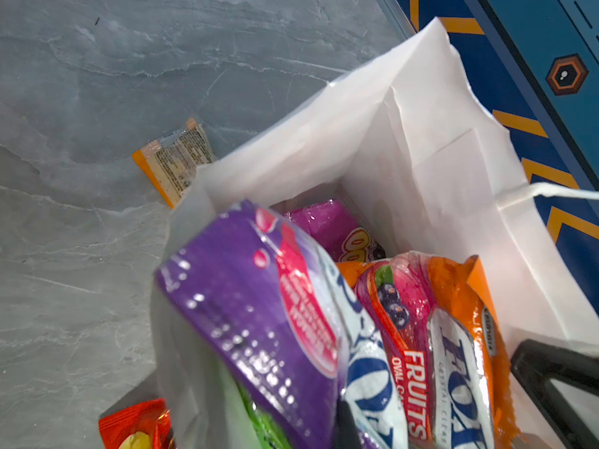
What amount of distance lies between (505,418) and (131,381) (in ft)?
1.054

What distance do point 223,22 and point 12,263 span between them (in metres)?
0.343

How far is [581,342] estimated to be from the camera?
0.373 feet

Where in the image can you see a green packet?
[267, 436]

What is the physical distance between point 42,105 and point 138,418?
0.316m

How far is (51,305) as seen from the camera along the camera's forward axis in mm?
325

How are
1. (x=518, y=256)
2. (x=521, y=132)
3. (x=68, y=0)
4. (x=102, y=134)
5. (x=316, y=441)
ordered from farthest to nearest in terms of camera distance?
(x=521, y=132) > (x=68, y=0) > (x=102, y=134) > (x=518, y=256) > (x=316, y=441)

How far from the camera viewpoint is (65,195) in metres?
0.352

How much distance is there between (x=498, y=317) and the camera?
0.449 ft

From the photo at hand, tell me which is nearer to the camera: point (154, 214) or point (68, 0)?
point (154, 214)

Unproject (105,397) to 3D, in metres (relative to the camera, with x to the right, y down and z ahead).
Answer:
(-0.180, 0.153, 0.312)

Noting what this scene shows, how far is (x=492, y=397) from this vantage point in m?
0.126

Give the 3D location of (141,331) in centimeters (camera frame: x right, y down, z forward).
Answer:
(-15.6, 10.0, 33.0)

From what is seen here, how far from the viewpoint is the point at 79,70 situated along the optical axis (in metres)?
0.387

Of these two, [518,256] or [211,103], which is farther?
[211,103]

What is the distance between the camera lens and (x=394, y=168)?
0.620ft

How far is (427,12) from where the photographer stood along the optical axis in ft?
1.680

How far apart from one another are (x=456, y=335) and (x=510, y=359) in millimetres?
27
